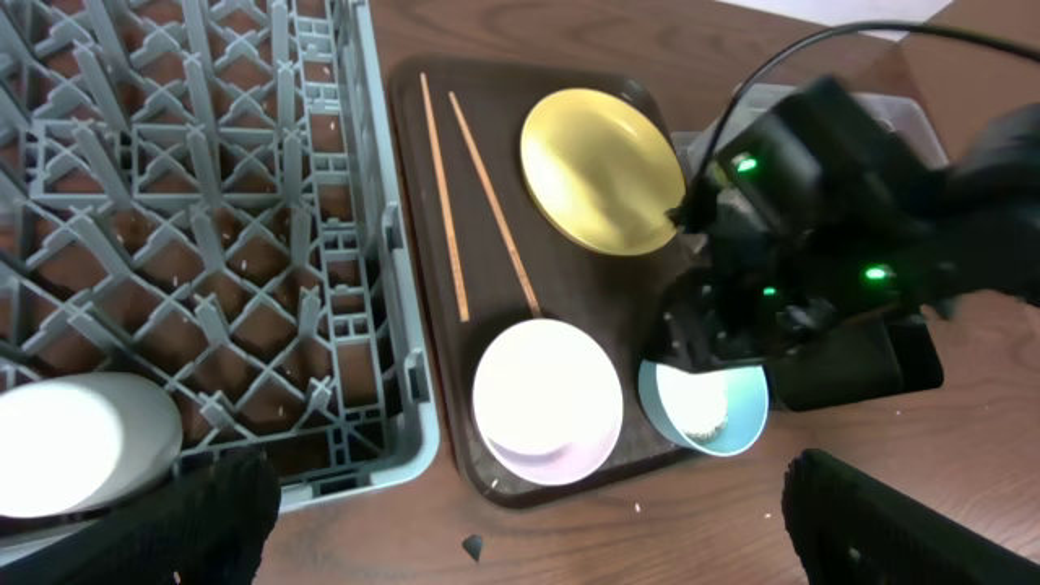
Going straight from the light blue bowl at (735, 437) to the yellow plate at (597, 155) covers 301mm.
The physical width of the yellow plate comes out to 186mm.
